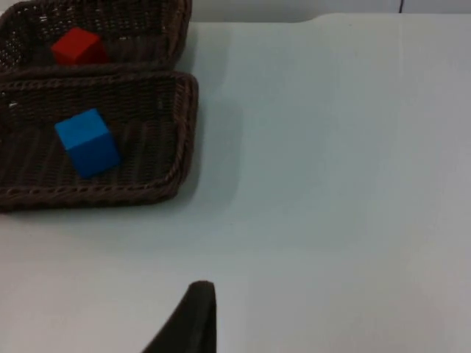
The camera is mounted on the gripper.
the red cube at (79, 47) vs the blue cube at (84, 134) nearer camera:
blue cube
the blue cube at (84, 134) width (real) (millimetres):
50
